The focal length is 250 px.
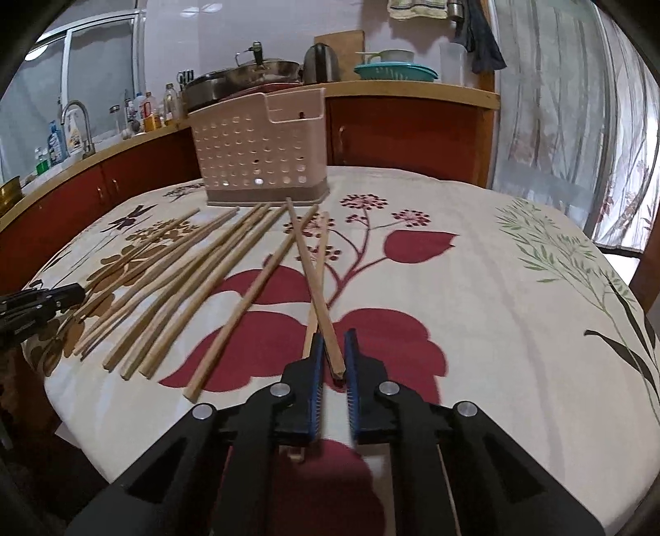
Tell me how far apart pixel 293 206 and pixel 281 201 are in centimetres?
3.1

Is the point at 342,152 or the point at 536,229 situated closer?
the point at 536,229

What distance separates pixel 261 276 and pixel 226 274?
3.6 centimetres

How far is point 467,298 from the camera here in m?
0.158

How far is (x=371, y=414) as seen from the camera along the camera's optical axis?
6.7 cm

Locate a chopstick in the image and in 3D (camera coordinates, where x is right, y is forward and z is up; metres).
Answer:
(313,280), at (-0.013, 0.170, -0.002)

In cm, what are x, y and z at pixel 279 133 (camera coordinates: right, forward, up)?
(-5.9, 24.8, 16.3)

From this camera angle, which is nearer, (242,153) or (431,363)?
(431,363)

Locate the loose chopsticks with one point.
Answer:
(185, 288)

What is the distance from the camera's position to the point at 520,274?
173 millimetres

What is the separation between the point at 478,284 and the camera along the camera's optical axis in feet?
0.552

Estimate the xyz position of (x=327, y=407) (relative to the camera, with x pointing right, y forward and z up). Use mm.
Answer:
(-2, 107, -60)

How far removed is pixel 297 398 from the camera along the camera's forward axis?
74mm

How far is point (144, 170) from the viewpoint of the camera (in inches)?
28.63

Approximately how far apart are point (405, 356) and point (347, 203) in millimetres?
215

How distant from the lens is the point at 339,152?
1.986 ft

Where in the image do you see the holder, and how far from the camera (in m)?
[256,152], 0.268 m

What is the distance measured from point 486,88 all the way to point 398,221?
96.6 cm

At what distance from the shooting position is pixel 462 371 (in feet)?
0.375

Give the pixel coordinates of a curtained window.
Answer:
[578,123]

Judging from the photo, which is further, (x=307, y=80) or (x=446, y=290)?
(x=307, y=80)
